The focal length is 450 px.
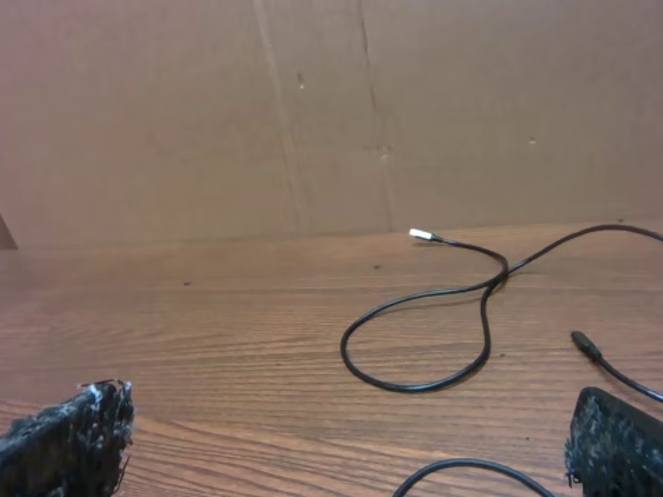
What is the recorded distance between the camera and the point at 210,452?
0.343 metres

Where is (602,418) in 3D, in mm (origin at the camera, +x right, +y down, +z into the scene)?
(51, 32, 81)

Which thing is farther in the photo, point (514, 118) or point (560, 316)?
point (514, 118)

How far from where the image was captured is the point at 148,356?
48.3 cm

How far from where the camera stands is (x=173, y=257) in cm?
74.1

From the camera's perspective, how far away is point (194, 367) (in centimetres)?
44.6

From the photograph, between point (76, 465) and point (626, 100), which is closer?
point (76, 465)

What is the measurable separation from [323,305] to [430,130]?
264 millimetres

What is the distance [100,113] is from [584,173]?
28.68 inches

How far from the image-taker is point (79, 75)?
0.726 m

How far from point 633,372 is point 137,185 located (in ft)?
2.459

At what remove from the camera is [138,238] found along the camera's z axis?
834 mm

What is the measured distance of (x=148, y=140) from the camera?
73.3cm

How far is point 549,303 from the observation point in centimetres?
41.7

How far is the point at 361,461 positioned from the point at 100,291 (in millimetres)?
519

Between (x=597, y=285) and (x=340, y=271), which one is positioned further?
(x=340, y=271)

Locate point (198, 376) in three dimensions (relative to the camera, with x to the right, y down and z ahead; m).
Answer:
(-0.126, 0.121, 0.433)

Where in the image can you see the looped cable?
(485, 325)
